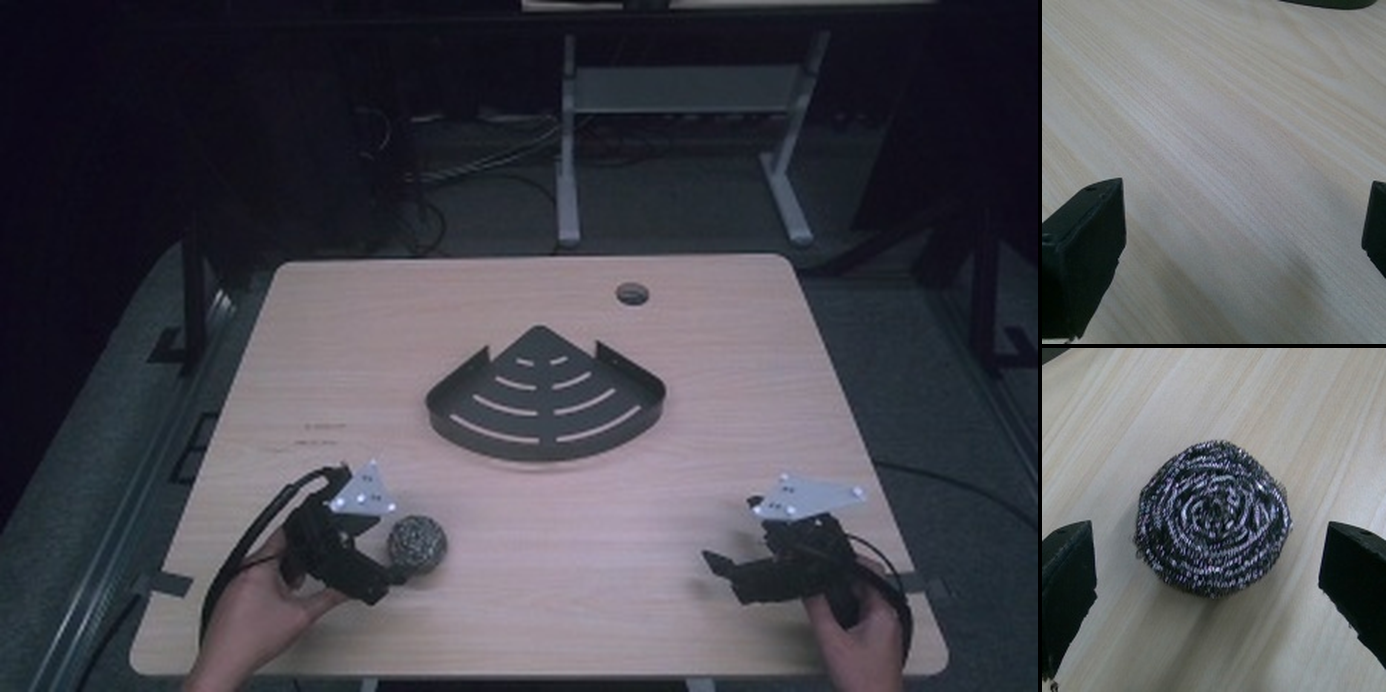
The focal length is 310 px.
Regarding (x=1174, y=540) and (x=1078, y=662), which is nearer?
(x=1174, y=540)

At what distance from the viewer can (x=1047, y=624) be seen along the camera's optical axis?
6.5 cm

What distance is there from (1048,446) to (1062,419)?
0.057 ft

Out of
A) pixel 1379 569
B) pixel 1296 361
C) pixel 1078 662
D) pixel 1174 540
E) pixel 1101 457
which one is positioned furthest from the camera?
pixel 1296 361

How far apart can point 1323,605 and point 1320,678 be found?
0.030m

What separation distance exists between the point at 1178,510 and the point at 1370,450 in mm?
111

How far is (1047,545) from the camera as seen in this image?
78mm

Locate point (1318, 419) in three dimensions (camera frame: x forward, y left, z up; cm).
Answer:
(16.8, -5.4, 5.3)

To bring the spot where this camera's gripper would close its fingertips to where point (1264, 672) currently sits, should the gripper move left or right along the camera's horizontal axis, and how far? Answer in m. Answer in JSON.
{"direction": "right", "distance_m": 0.024}

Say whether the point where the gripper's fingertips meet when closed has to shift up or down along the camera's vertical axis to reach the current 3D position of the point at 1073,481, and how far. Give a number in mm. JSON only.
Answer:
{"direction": "up", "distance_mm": 27}

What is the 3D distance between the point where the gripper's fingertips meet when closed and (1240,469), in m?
0.029

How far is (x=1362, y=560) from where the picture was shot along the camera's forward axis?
0.280 ft

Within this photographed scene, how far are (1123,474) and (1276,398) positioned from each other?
0.091 meters

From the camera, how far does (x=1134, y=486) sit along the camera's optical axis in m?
0.152

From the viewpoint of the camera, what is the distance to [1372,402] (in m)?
0.173

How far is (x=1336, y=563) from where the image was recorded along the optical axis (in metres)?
0.096

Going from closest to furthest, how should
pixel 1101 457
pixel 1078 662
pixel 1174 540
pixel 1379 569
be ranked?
1. pixel 1379 569
2. pixel 1174 540
3. pixel 1078 662
4. pixel 1101 457

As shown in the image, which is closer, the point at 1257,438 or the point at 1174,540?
the point at 1174,540

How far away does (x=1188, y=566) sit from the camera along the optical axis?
4.24 inches

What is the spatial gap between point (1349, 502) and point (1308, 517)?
22 millimetres

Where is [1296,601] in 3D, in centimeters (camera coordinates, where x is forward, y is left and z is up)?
(14.3, -3.6, -3.6)

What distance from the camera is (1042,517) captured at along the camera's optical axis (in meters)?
0.145

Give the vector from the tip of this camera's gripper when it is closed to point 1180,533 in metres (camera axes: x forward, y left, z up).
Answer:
(-0.006, 0.009, 0.003)

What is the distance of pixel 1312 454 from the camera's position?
0.163 meters

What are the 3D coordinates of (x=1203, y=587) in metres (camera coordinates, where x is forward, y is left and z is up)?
(0.111, 0.004, -0.024)

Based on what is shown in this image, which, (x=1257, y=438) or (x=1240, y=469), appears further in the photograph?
(x=1257, y=438)

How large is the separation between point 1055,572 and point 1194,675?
8.8 cm
